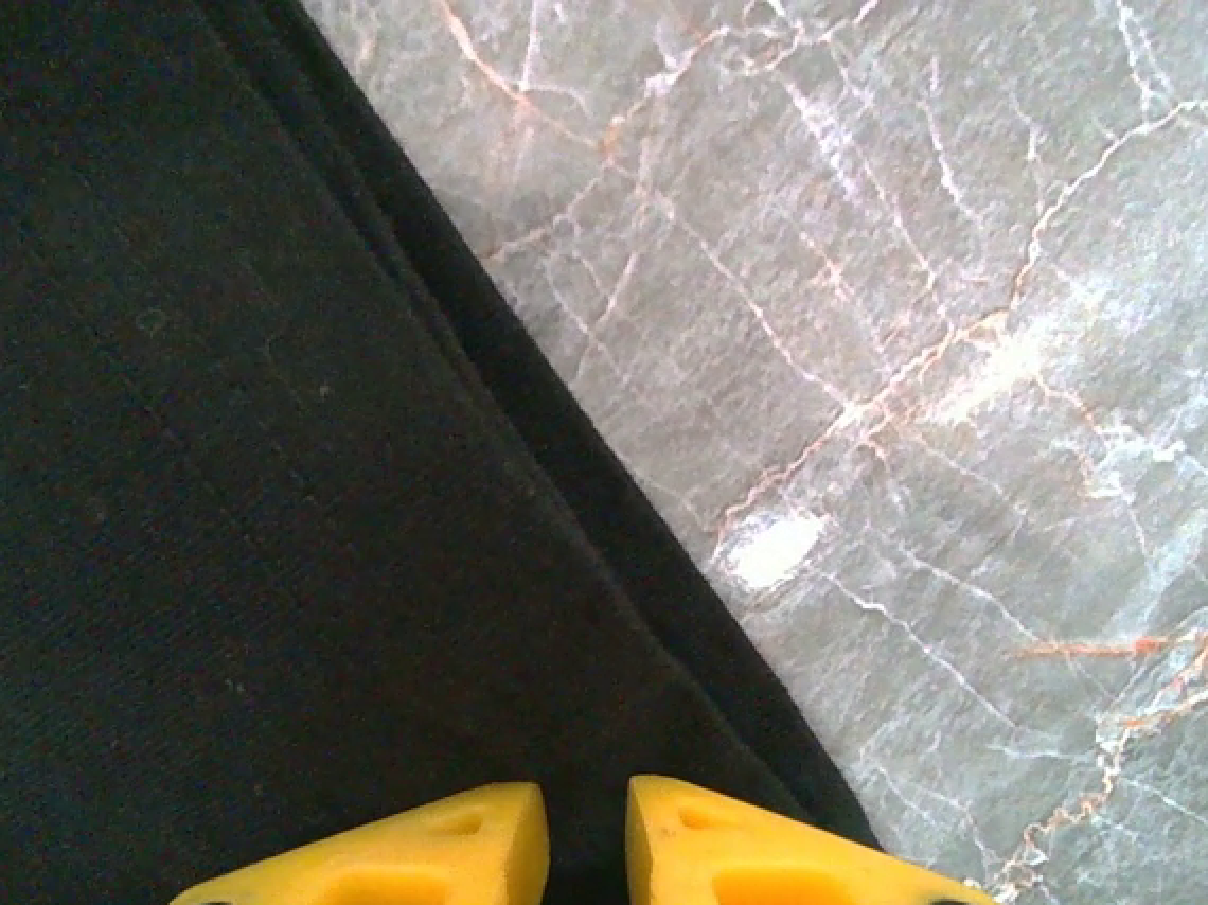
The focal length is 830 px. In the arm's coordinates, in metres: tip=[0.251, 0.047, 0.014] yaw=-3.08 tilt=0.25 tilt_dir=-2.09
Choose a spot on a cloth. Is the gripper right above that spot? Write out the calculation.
Cloth: at (274, 556)
Where the gripper would land: (580, 813)
Gap right in the image ≈ -0.030 m
Gap up in the image ≈ 0.032 m
Image right, in the arm's axes = (cos(yaw), sin(yaw)) = (cos(-3.08), sin(-3.08)) = (-0.998, -0.062)
Image up, in the arm's axes = (-sin(yaw), cos(yaw)) = (0.062, -0.998)
Move = gap right × image right + gap up × image up = -0.030 × (-0.998, -0.062) + 0.032 × (0.062, -0.998) = (0.032, -0.030) m
Target = tip + move = (0.251, 0.047) + (0.032, -0.030) = (0.283, 0.017) m
Length of the move = √(0.032² + (-0.030)²) = 0.044 m
Lined up (within 0.02 m)? 0.044 ≥ 0.02, so no
